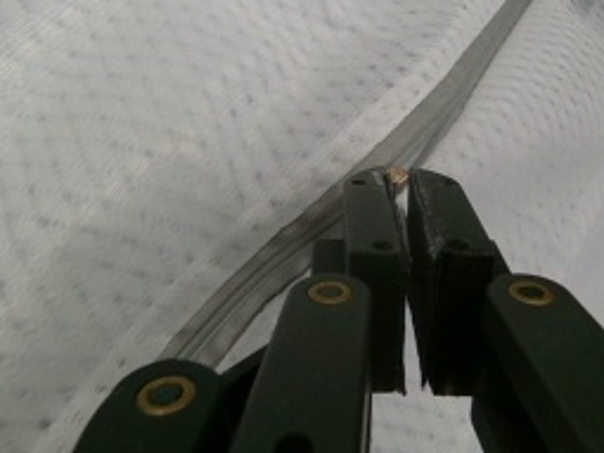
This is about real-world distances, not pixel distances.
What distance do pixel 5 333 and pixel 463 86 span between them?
14.9cm

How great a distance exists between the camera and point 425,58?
0.164 m

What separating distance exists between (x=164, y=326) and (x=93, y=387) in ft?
0.056

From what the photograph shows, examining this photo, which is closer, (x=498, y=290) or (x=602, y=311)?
(x=498, y=290)

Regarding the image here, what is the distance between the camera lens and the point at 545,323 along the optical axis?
0.064 meters

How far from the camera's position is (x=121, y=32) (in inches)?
4.97

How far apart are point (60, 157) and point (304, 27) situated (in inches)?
3.04

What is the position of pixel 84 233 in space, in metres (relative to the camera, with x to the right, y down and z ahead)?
(-0.048, 0.001, 0.118)

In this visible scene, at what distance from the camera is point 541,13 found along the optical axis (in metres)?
0.200

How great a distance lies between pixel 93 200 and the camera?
0.393 ft

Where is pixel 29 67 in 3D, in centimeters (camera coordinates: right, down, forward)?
(-6.0, -3.5, 11.7)

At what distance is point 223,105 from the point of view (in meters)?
0.137

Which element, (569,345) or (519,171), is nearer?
(569,345)

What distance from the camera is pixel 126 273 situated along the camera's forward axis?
0.117 m

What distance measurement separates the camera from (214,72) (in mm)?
136

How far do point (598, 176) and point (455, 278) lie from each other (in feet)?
0.484

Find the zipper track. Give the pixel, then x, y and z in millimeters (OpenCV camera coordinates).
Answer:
(413, 141), at (35, -27, 159)

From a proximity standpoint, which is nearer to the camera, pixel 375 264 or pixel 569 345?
pixel 569 345
